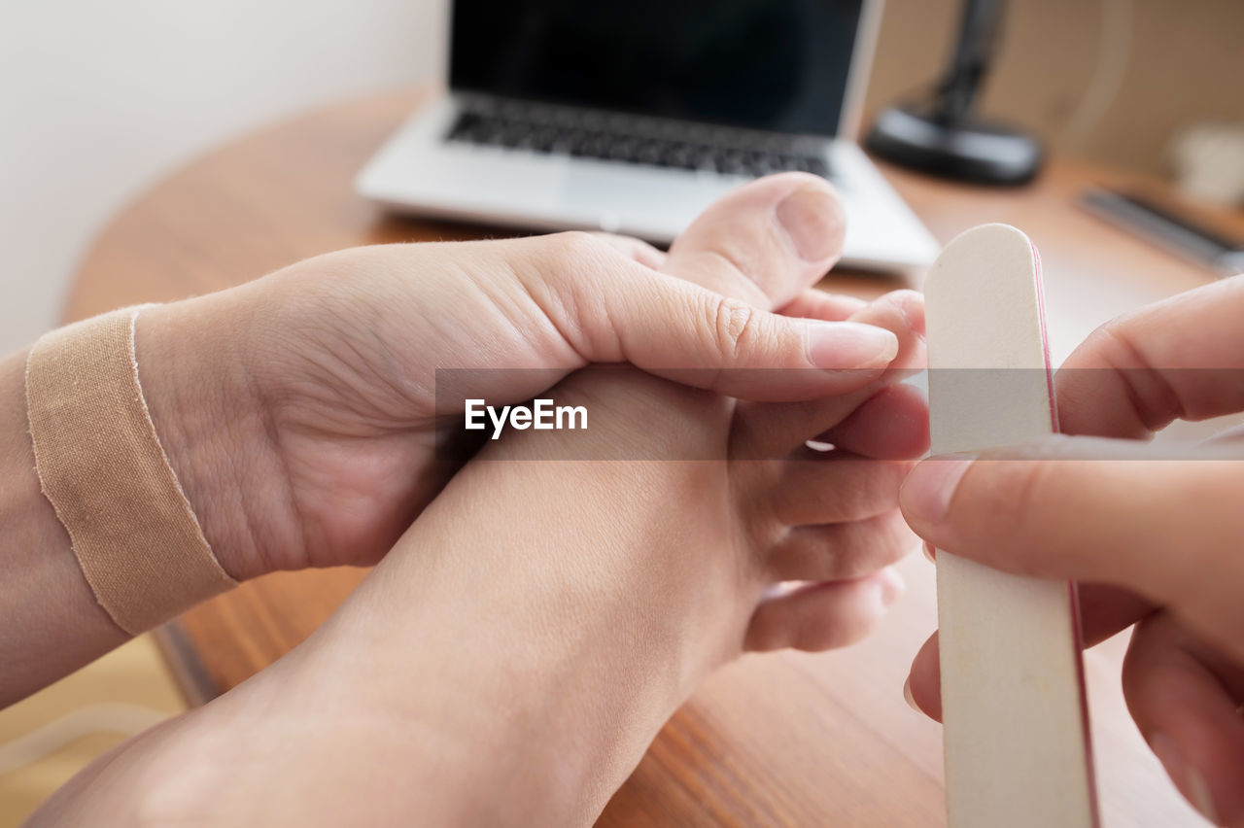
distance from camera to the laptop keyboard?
Roughly 77.6cm.
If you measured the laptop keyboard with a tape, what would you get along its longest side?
Roughly 26.0cm.
